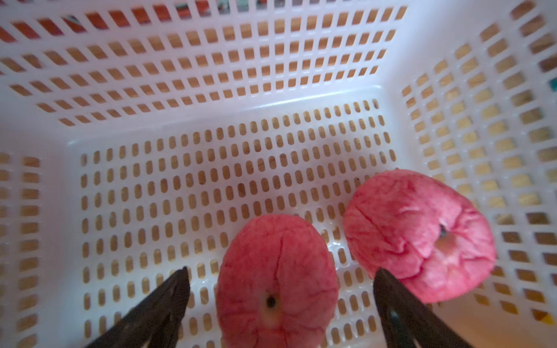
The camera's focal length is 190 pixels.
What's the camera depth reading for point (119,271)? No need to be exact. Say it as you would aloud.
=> Fourteen centimetres.
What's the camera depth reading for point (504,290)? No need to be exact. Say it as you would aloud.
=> Thirteen centimetres.
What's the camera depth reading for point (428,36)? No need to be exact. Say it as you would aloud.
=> Fourteen centimetres.
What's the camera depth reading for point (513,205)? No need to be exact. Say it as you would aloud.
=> Twelve centimetres.
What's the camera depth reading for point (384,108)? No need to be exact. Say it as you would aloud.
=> Eighteen centimetres.
